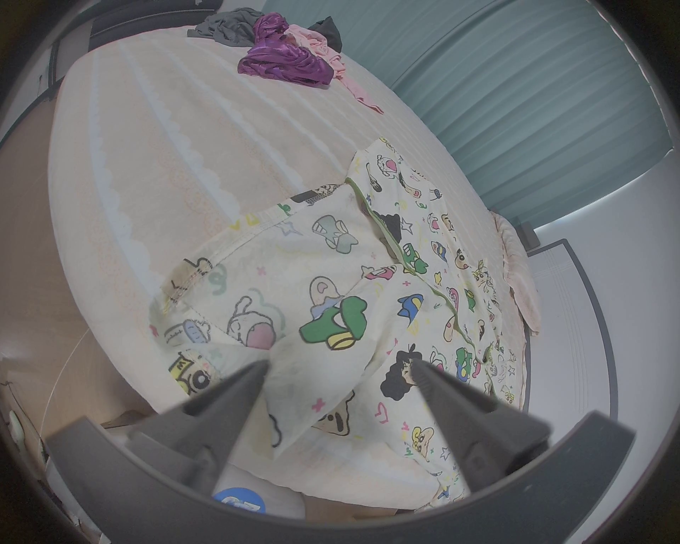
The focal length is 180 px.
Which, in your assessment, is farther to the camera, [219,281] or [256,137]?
[256,137]

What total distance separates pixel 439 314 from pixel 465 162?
4.908ft

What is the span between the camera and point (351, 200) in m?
0.19

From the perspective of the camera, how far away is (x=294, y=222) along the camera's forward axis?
0.505 ft

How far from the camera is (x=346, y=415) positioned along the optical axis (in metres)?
0.12

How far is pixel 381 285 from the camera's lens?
17.4cm

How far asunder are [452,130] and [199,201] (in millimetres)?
1600

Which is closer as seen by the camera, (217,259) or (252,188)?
(217,259)

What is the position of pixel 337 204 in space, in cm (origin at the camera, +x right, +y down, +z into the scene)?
(-0.1, -6.9, 18.2)

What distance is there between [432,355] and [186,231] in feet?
0.88

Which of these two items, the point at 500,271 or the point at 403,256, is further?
the point at 500,271

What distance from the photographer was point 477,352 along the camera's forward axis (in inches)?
10.23

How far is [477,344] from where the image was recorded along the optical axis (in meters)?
0.26

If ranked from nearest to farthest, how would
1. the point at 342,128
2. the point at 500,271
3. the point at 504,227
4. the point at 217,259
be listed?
the point at 217,259 < the point at 342,128 < the point at 500,271 < the point at 504,227

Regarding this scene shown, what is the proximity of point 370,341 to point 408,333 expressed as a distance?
6.8 centimetres

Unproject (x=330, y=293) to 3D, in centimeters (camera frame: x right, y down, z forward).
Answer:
(-0.6, 1.8, 14.9)

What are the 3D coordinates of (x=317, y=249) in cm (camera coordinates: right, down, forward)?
(-1.8, -1.9, 15.6)

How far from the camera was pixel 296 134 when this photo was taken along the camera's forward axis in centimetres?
19.8

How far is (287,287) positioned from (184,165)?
0.14m

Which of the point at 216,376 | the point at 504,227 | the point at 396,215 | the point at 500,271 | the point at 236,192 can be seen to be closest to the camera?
the point at 216,376

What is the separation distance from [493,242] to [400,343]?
2.686 feet

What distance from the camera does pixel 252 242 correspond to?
0.13 m

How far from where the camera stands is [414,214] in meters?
0.26
